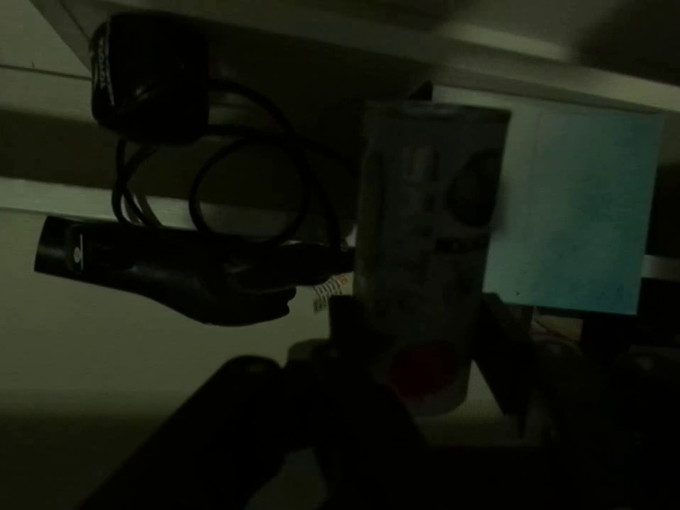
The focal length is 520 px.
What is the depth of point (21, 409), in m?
0.59
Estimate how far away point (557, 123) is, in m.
0.27
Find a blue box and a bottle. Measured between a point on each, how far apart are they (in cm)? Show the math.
Blue box: at (584, 213), depth ≈ 27.4 cm
Bottle: at (424, 213), depth ≈ 13.8 cm
Difference in the image plane ≈ 11.2 cm
Depth difference = 27.4 - 13.8 = 13.6 cm
Straight-line distance = √(difference in the image plane² + depth difference²) = √(11.2² + 13.6²) = 17.6 cm
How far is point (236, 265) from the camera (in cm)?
39.5
